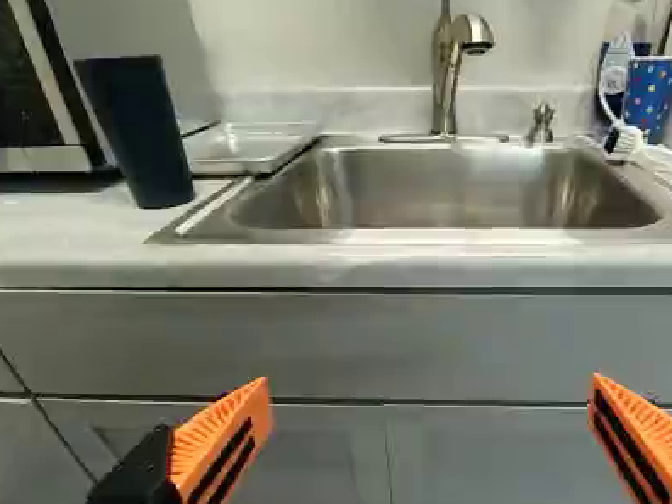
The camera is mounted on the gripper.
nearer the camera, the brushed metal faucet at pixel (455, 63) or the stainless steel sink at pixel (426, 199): the brushed metal faucet
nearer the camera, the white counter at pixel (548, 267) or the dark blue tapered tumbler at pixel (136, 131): the white counter
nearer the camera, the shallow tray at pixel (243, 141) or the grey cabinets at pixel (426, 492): the grey cabinets
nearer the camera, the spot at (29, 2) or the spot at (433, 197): the spot at (29, 2)
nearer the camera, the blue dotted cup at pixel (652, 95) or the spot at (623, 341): the spot at (623, 341)
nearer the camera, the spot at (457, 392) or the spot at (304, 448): the spot at (457, 392)
